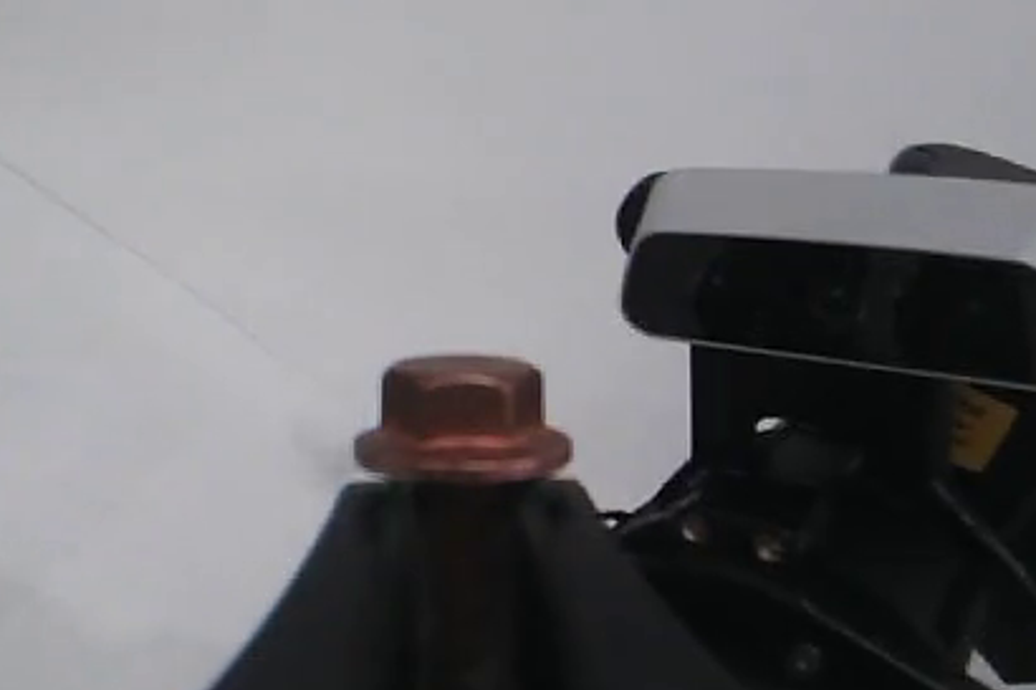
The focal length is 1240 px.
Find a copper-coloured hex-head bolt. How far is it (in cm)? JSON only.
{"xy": [463, 415], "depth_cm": 10.9}
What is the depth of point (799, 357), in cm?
23.3
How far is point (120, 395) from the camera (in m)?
0.639
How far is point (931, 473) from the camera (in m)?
0.248
